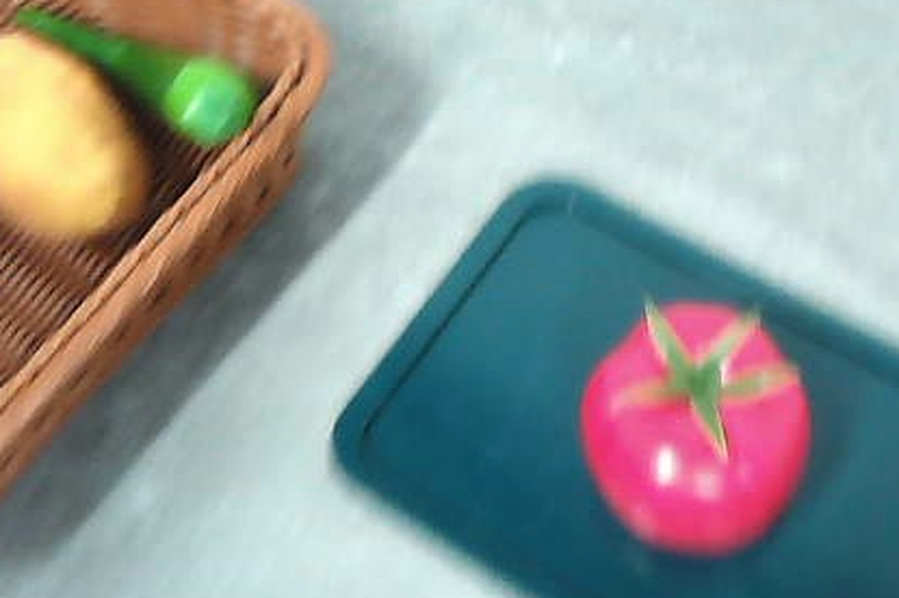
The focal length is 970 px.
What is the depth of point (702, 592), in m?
0.356
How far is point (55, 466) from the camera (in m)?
0.401
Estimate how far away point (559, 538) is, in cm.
36.8
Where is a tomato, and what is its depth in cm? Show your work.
Location: (694, 410)
Endpoints: (695, 304), (695, 553)
Apparent size = 553 - 304 = 249 px
Actual size ≈ 8.4 cm
Distance from the camera = focal length * actual size / apparent size = 970 * 8.4 / 249 = 32.7 cm
